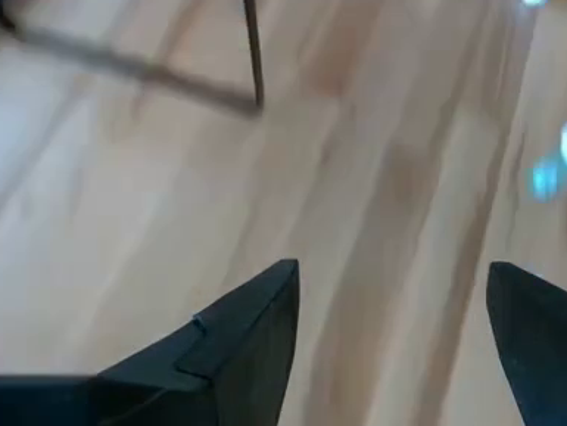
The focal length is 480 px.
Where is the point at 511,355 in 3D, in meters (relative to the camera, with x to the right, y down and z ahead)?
(0.045, 0.028, 0.089)

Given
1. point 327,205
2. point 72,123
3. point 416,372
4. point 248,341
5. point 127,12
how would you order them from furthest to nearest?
point 127,12
point 72,123
point 327,205
point 416,372
point 248,341

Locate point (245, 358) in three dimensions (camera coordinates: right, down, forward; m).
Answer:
(-0.005, 0.021, 0.069)

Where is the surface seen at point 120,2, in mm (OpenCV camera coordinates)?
(-128, -168, 397)

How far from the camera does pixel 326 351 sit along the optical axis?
305 mm

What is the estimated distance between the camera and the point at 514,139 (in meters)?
0.35

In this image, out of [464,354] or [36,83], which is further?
[36,83]

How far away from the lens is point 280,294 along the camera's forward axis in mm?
87

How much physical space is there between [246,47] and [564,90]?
0.26 meters

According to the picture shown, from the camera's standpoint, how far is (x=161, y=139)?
0.36 meters

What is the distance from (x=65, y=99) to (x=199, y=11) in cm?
12.2

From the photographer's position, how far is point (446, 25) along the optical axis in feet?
1.26

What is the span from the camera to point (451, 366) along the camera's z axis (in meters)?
0.30

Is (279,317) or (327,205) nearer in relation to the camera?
(279,317)

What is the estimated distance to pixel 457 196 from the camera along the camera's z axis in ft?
1.10

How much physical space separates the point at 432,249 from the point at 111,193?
8.77 inches

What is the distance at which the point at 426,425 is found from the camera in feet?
0.95

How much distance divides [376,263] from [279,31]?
0.20 m

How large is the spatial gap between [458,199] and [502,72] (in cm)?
12.4

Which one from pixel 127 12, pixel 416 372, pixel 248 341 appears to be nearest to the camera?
pixel 248 341

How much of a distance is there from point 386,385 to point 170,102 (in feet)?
0.82

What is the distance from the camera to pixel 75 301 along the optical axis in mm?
322
